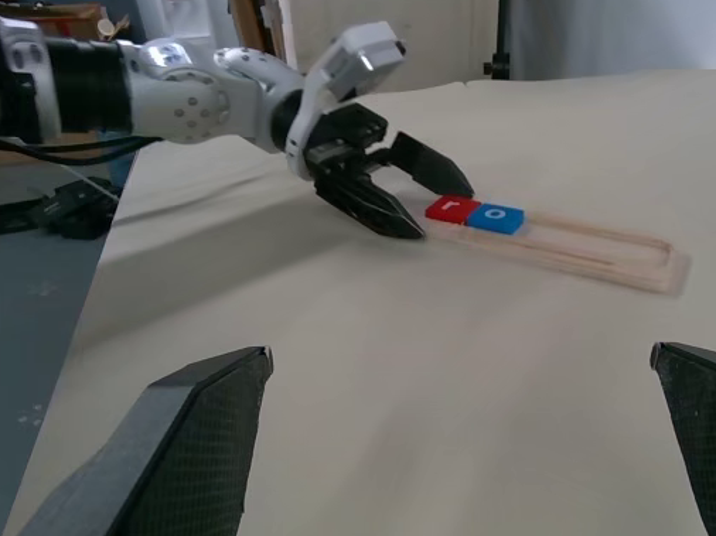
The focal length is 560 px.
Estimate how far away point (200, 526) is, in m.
0.07
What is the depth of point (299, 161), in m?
0.38
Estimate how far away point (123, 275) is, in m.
0.35
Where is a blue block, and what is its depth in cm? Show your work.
Location: (491, 218)
Endpoints: (471, 214), (523, 223)
Apparent size = √((523 - 471)² + (223 - 214)²) = 53 px
Actual size ≈ 3.6 cm
Depth = focal length · actual size / apparent size = 560 · 3.6 / 53 = 38.0 cm
